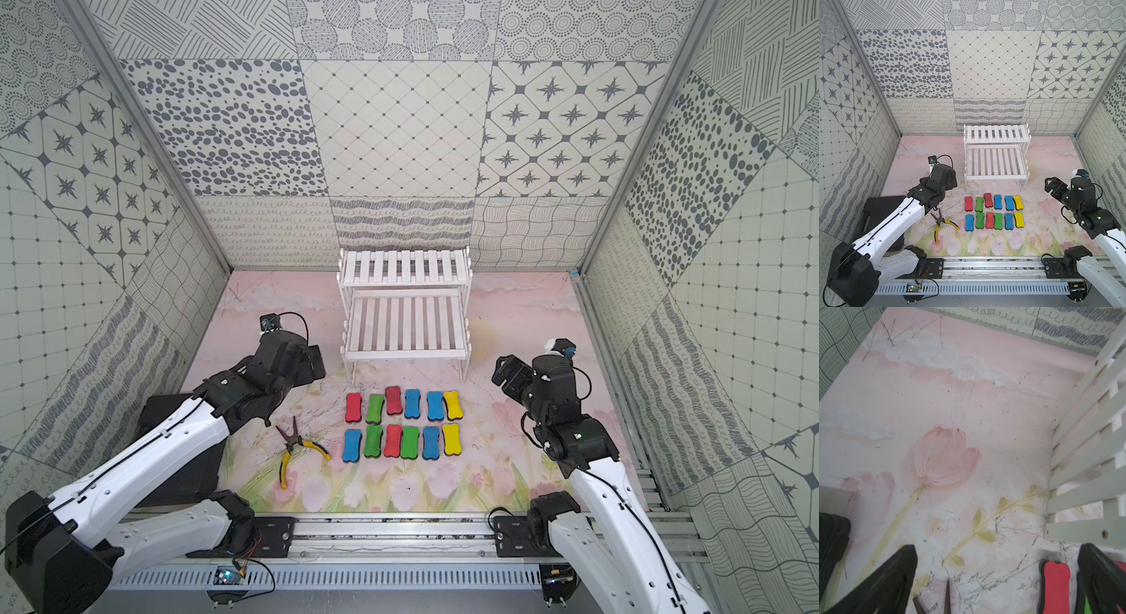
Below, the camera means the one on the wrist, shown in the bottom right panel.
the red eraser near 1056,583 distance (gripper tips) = 191mm
